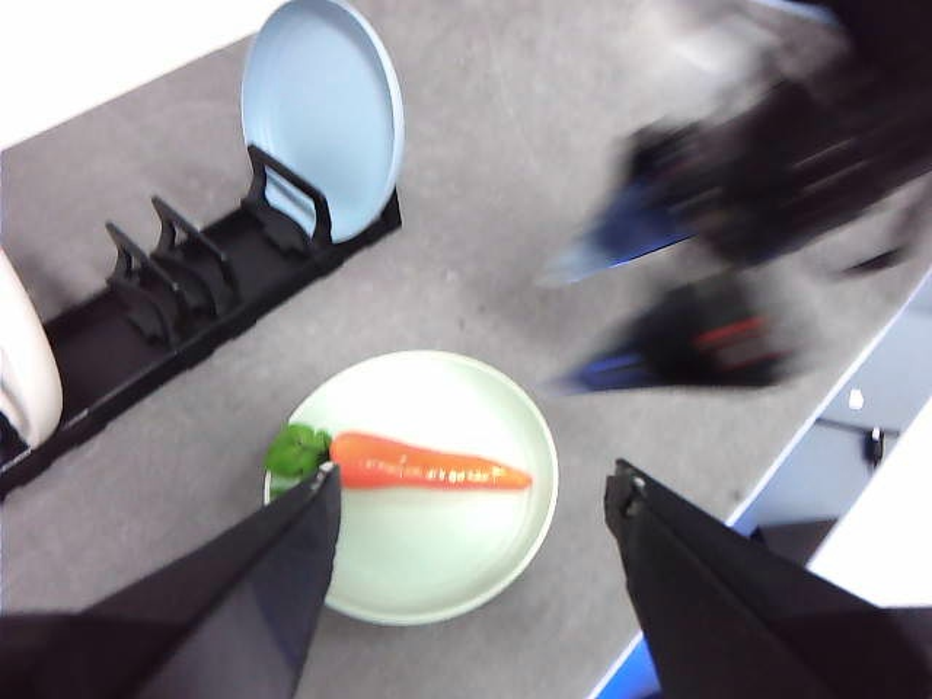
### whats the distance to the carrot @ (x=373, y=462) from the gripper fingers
About 328 mm.

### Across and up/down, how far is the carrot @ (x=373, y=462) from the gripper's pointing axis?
70 mm left and 157 mm down.

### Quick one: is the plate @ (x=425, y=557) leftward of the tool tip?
Yes.

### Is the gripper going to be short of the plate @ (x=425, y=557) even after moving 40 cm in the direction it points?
No.

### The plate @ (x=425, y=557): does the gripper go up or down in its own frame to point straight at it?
Down.

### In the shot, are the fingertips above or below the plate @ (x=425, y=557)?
Above.

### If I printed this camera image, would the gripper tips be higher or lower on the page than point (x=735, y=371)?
Lower.

